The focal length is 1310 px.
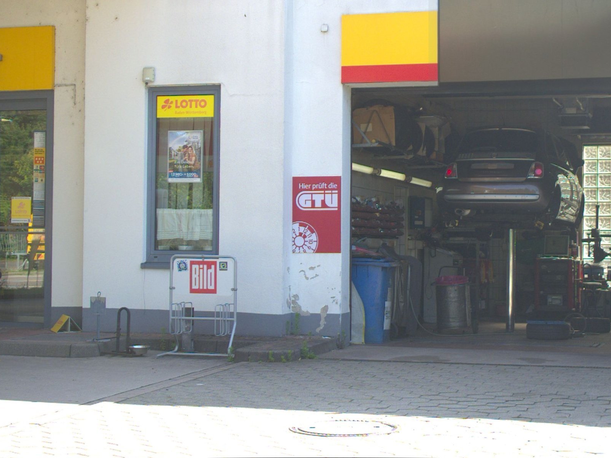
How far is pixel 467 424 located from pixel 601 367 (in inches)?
171

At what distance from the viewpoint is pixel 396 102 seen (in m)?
16.9

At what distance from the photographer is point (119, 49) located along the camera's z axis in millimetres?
16022

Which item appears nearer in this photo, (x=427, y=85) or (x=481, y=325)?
(x=427, y=85)

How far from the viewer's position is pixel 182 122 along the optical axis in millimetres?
16231

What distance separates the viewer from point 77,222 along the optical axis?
54.2 ft

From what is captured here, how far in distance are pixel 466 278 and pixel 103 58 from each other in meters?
5.83

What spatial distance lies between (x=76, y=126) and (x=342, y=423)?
26.1ft

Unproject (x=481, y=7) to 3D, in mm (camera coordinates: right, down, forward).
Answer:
(2013, -2519, 14932)

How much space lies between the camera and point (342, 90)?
1545cm

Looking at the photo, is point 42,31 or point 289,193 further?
point 42,31

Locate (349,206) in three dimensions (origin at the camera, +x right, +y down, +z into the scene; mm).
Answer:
(518, -262, 15429)

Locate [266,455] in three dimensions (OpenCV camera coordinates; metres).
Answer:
(-0.25, 1.44, 8.37)

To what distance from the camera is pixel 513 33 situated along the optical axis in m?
14.8

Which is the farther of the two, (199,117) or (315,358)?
(199,117)

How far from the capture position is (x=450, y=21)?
1502cm

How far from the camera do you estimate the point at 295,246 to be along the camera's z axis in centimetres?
1532

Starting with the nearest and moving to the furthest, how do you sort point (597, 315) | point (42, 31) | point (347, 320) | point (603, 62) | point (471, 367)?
point (471, 367) → point (603, 62) → point (347, 320) → point (42, 31) → point (597, 315)

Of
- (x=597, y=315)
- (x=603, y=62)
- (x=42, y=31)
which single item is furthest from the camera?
(x=597, y=315)

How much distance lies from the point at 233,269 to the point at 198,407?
3.92 metres

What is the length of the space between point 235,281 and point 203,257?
139 centimetres

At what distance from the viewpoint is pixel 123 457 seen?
832cm

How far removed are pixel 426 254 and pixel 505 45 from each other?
6.01m
